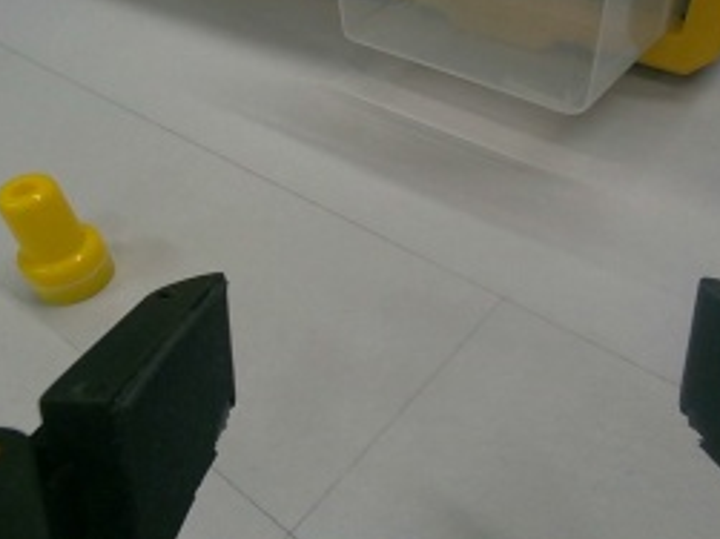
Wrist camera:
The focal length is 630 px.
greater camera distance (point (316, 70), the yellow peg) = Point (316, 70).
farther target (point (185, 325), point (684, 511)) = Point (684, 511).
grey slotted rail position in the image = Can't see any grey slotted rail.
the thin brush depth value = Not in the image.
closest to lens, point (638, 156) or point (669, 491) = Point (669, 491).
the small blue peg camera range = Not in view.
